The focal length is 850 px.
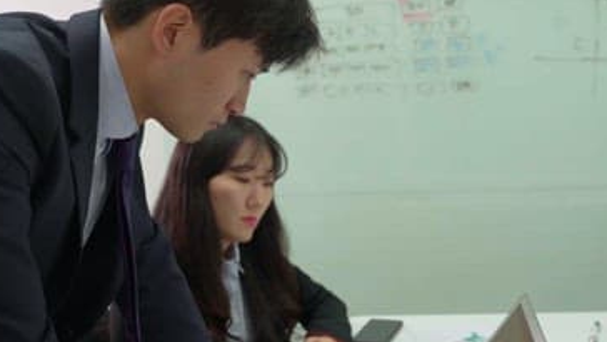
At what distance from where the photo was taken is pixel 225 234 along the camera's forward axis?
1.69 metres

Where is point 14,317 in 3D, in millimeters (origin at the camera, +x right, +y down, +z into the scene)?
(-270, 137, 794)

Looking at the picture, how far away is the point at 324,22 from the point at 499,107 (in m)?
0.64

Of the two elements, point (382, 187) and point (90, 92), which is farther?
point (382, 187)

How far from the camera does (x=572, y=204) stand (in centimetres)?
276

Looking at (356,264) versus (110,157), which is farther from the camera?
(356,264)

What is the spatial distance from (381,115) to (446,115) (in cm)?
21

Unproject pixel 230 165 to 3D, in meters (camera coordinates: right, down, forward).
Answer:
(-0.14, -0.01, 1.69)

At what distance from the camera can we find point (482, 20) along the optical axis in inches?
107

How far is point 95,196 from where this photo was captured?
107 cm

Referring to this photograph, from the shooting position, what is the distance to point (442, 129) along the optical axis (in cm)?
277

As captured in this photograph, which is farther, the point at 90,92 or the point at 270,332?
the point at 270,332

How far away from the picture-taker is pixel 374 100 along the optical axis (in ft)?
9.12

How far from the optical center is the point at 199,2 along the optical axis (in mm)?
920

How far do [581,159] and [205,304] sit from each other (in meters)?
1.60

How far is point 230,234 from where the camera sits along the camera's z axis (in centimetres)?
169

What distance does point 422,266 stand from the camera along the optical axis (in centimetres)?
283

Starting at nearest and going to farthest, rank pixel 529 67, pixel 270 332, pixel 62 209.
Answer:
pixel 62 209
pixel 270 332
pixel 529 67

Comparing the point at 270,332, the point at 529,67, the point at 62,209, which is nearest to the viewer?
the point at 62,209

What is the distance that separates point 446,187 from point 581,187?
439 mm

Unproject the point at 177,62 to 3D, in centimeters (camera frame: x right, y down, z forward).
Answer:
(-14, -12, 95)

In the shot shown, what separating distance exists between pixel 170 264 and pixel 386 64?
1608 millimetres

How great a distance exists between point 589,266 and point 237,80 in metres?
2.12
